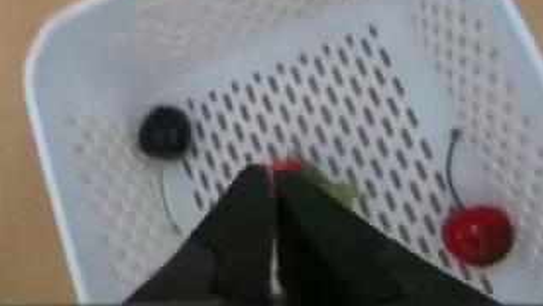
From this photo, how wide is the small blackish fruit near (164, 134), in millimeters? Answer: About 23 millimeters.
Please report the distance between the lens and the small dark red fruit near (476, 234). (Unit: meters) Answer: About 0.214 meters.
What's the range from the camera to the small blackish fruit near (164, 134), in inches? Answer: About 9.6 inches.
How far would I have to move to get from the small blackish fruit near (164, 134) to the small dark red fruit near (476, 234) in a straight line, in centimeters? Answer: About 13.2 centimeters.
